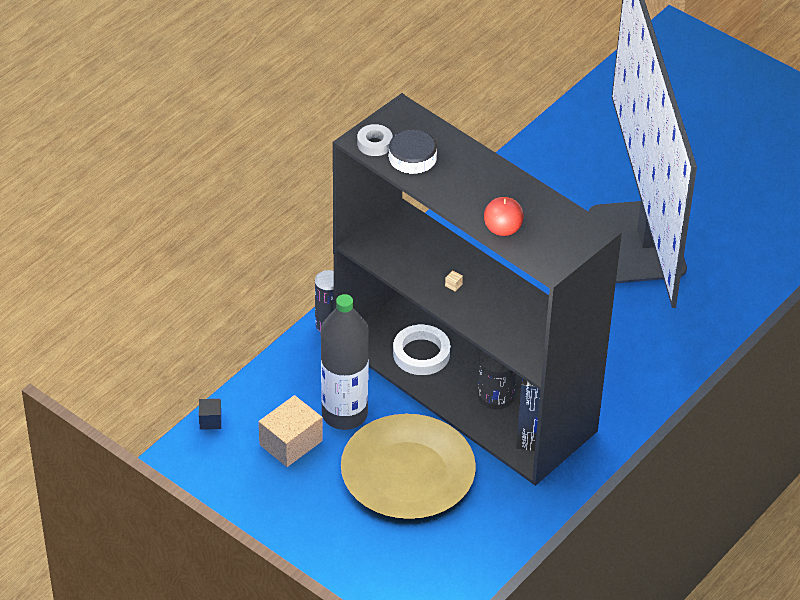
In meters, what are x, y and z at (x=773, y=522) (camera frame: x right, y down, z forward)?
(0.805, 0.479, 5.101)

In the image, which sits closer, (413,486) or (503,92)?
(413,486)

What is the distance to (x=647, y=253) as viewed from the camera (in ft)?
15.724

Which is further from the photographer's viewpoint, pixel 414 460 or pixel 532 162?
pixel 532 162

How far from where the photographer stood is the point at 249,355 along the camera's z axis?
5.406 m

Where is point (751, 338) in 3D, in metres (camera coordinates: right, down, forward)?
(0.669, 0.073, 4.508)

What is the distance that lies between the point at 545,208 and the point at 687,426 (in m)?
0.563

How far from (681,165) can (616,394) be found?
1.588 feet

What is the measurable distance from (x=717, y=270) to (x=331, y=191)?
4.269 feet

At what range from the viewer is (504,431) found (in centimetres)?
446.8

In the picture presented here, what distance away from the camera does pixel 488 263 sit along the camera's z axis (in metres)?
4.402

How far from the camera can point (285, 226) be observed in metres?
5.692

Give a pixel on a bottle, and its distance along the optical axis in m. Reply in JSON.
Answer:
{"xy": [495, 383], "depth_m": 4.450}

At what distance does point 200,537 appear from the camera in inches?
153.09

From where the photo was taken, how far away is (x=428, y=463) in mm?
4417

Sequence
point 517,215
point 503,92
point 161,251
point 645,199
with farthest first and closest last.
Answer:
1. point 503,92
2. point 161,251
3. point 645,199
4. point 517,215

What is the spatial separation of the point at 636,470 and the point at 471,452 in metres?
0.317

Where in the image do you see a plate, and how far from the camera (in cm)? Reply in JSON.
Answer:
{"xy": [408, 466], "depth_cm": 441.1}

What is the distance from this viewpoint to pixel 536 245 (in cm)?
406.7
